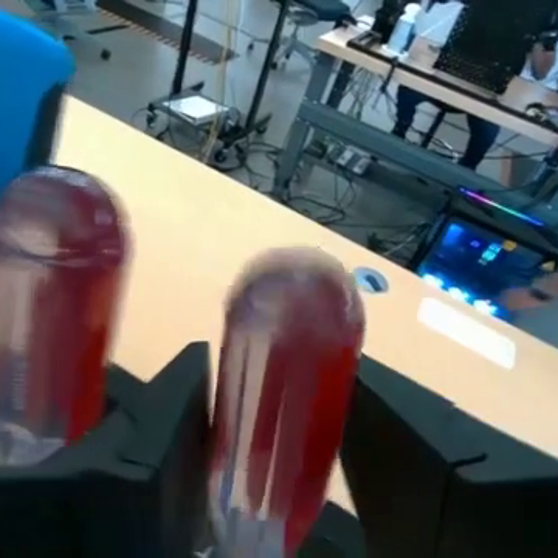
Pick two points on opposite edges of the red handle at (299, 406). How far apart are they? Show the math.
Physical span ≈ 2.3 cm
Opposite edges: (216, 396), (347, 412)
Span in the image = √((347 - 216)² + (412 - 396)²) = 132 px
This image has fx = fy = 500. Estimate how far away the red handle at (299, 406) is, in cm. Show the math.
Depth = focal length · physical span / span in the image = 500 · 2.3 / 132 = 8.7 cm
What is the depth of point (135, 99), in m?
2.30
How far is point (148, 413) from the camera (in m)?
0.07
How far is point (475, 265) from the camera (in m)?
1.66
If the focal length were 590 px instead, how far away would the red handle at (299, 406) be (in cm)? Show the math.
Depth = focal length · physical span / span in the image = 590 · 2.3 / 132 = 10.3 cm
